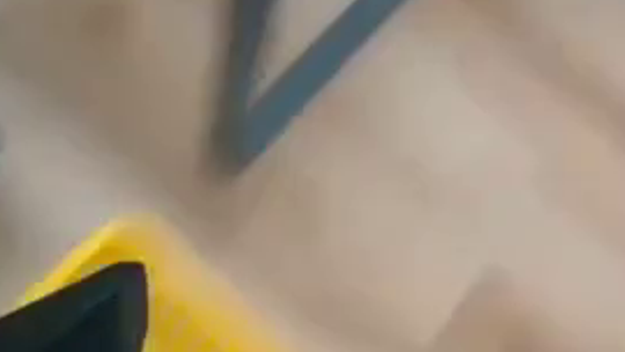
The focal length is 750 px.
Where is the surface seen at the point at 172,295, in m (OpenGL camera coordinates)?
(-0.044, -0.037, -0.239)

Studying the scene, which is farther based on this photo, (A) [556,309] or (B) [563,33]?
(B) [563,33]

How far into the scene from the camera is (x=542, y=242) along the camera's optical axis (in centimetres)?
31.8

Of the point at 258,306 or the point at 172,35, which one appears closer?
the point at 258,306

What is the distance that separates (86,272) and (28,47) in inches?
4.82

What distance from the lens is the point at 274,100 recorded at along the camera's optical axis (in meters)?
0.32

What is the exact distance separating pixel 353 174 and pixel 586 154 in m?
0.11

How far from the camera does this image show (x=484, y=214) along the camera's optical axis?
31.8cm

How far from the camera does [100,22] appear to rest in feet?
1.03

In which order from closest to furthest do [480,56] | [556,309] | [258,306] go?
1. [258,306]
2. [556,309]
3. [480,56]

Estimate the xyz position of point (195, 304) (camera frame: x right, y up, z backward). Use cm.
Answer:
(-3.6, -4.0, -23.7)

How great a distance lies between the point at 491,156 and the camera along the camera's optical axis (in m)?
0.33

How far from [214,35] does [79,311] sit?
0.811 feet

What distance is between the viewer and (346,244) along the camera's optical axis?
30.2 cm

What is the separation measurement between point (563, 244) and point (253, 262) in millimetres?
133

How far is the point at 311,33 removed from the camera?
33.2 centimetres

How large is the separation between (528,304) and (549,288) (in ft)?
0.04

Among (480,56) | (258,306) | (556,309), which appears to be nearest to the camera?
(258,306)

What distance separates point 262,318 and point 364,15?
0.14 m

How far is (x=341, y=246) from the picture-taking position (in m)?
0.30

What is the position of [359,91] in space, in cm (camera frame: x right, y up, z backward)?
(2.1, 3.7, -32.6)

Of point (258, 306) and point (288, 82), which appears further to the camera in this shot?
point (288, 82)

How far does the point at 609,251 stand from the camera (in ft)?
1.06
